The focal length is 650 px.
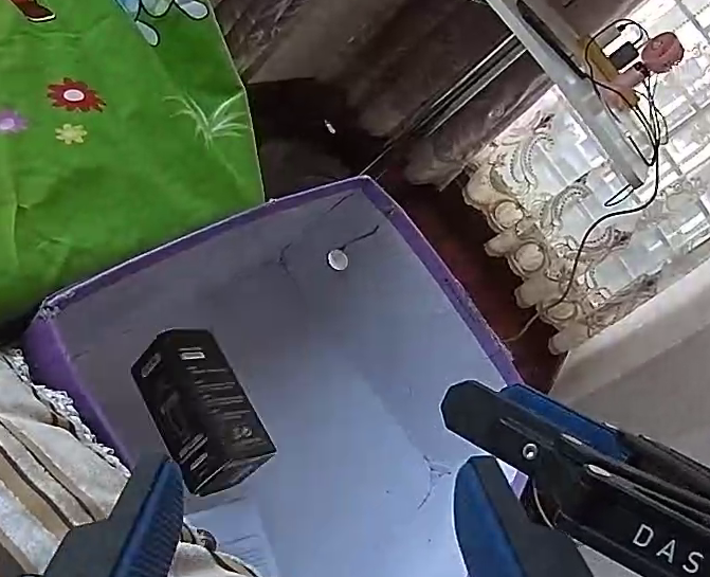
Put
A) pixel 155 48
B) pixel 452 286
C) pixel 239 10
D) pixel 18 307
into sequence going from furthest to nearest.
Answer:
pixel 239 10 > pixel 452 286 > pixel 155 48 > pixel 18 307

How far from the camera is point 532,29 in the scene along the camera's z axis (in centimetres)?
94.9

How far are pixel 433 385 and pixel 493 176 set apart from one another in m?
1.375

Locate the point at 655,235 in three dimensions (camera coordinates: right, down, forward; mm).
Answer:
(780, -138, 1565)

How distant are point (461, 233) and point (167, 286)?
5.021ft

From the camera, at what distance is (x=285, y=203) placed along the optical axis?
15.95 inches

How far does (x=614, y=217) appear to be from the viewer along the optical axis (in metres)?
1.569

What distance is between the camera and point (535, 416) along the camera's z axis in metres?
0.201

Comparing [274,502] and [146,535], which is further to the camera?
[274,502]

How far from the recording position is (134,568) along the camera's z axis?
0.282ft

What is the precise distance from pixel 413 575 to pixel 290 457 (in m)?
0.116

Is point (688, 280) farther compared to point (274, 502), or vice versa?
point (688, 280)

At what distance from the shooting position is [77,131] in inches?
12.57

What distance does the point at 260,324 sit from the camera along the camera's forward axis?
488 mm

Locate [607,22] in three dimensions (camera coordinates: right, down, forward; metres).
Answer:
(0.619, -0.640, 1.406)

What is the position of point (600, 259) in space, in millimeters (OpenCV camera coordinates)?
(650, -76, 1645)

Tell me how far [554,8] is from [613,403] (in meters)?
0.949

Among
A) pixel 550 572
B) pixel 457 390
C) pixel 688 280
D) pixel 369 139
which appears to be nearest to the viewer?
pixel 550 572

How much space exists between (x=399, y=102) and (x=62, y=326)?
1532 millimetres

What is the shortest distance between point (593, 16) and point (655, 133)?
0.346 metres

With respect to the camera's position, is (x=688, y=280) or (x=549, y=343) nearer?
(x=688, y=280)

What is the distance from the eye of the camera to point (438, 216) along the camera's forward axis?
6.092 ft

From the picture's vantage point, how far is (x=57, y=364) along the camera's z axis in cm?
24.3
